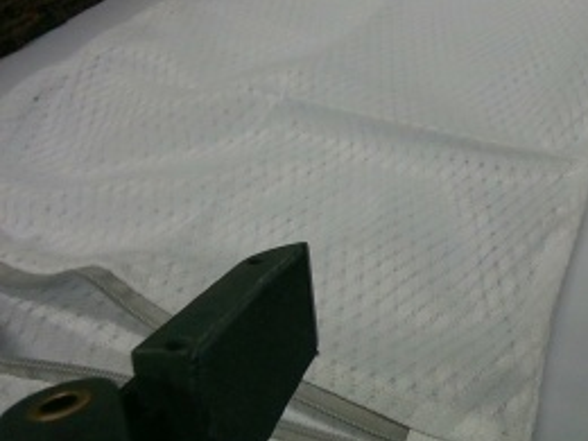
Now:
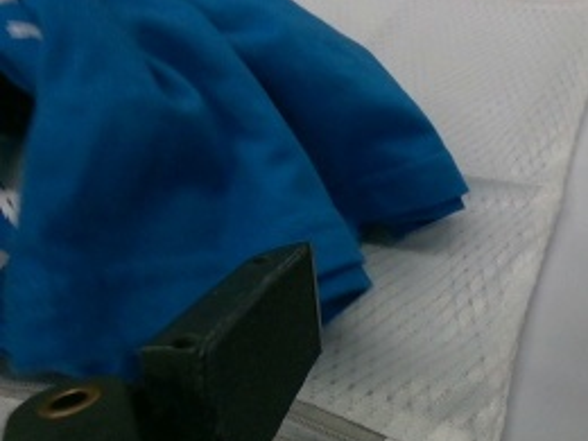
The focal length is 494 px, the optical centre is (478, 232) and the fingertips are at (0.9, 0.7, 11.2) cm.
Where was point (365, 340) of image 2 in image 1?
[385, 322]
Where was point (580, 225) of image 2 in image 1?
out of view
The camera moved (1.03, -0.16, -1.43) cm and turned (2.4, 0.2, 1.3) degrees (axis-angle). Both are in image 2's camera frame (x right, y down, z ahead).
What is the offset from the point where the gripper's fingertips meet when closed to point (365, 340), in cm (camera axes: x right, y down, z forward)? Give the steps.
Same point in image 1: (385, 322)
Lens distortion: small
Corrected for the turn = (385, 322) rotated by (-2.4, -0.2, -1.3) degrees = (385, 346)
Disparity in x = 385 - 365 = 20 px
Pixels from centre = 385 - 478 = -93 px
Depth = (focal length * move right - pixels from centre * move ahead) / disparity = (494 * 1.03 - (-93) * (-1.43)) / 20 = (508.82 - 132.99) / 20 = 375.83 / 20 = 18.8 cm
Right of the camera = (x - centre x) * depth / focal length = (365 - 478) * 18.8 / 494 = -4.3 cm
Down from the camera = (y - centre y) * depth / focal length = (340 - 232) * 18.8 / 494 = 4.1 cm
Offset = (right, down, depth) - fingertips = (-4.3, 4.1, 18.8) - (0.9, 0.7, 11.2) = (-5.2, 3.4, 7.6) cm
Would closing now pinch that exact spot? no
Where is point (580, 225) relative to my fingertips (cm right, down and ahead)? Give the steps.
Same point in image 1: out of view, so can't triangulate
Estimated depth: about 21.7 cm
Right of the camera = (x - centre x) * depth / focal length = (580 - 478) * 21.7 / 494 = 4.5 cm
Down from the camera = (y - centre y) * depth / focal length = (225 - 232) * 21.7 / 494 = -0.3 cm
Offset = (right, down, depth) - fingertips = (4.5, -0.3, 21.7) - (0.9, 0.7, 11.2) = (3.6, -1.0, 10.5) cm
Would closing now pinch that exact spot? no
